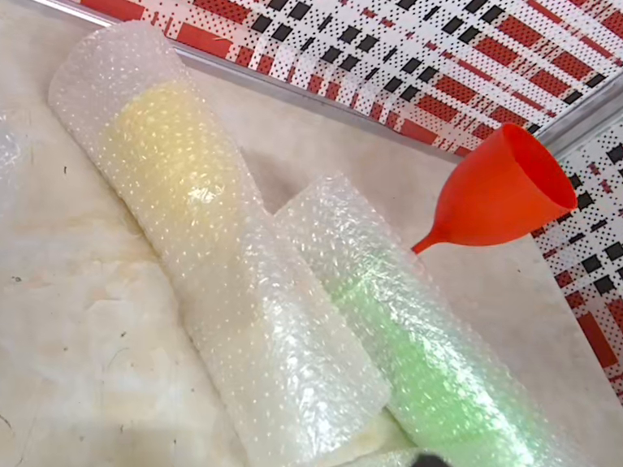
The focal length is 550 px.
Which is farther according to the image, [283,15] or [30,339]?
[283,15]

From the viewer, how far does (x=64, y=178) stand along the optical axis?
0.383m

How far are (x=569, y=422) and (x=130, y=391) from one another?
1.640ft

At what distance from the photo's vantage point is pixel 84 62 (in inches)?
14.07

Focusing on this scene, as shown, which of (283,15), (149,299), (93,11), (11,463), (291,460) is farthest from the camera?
(283,15)

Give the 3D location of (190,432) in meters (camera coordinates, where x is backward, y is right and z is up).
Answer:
(-0.357, -0.081, -0.119)

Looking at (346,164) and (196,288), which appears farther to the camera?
(346,164)

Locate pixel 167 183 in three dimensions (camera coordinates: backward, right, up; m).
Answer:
(-0.354, -0.098, 0.032)

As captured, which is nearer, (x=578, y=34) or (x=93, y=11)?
(x=93, y=11)

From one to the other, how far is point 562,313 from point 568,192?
0.317 metres

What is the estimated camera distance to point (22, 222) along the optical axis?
34.2 centimetres

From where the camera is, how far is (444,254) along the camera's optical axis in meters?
0.680

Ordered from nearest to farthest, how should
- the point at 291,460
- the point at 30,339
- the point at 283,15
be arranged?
the point at 30,339 < the point at 291,460 < the point at 283,15

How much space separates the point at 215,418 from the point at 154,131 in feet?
0.611

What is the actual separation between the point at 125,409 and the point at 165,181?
0.451 ft

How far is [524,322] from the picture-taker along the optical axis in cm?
71.6

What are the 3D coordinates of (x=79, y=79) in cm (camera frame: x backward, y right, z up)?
(-36.0, -16.7, 10.3)

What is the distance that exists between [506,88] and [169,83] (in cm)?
59.0

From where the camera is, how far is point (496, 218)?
1.658ft

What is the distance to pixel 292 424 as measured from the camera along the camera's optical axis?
33.5 centimetres

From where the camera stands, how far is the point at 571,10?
28.78 inches

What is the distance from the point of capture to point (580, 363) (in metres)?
0.746

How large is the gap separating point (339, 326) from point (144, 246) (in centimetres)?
15.4
